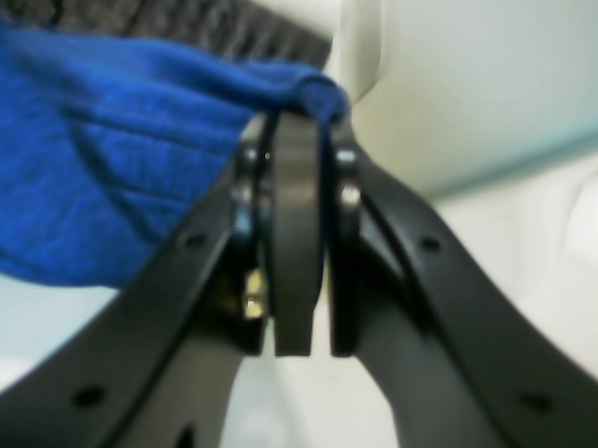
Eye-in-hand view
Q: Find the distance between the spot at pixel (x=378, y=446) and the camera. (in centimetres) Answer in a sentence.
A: From the lens, the spot at pixel (x=378, y=446) is about 43.4 centimeters away.
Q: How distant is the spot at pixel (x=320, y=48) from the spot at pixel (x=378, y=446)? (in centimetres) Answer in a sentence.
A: The spot at pixel (x=378, y=446) and the spot at pixel (x=320, y=48) sit about 31.7 centimeters from each other.
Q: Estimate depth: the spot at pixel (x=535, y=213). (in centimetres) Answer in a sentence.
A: Seen from the camera, the spot at pixel (x=535, y=213) lies at a depth of 45.8 centimeters.
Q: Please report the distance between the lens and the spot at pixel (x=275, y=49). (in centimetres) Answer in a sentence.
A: Measured from the camera, the spot at pixel (x=275, y=49) is 43.3 centimeters away.
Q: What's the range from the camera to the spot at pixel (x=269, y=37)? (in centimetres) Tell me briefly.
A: The depth of the spot at pixel (x=269, y=37) is 43.3 centimeters.
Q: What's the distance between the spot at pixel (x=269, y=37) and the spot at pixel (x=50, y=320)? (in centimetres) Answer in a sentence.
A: The actual distance between the spot at pixel (x=269, y=37) and the spot at pixel (x=50, y=320) is close to 26.4 centimeters.
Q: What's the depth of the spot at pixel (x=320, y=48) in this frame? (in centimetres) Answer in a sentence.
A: In this image, the depth of the spot at pixel (x=320, y=48) is roughly 44.4 centimeters.
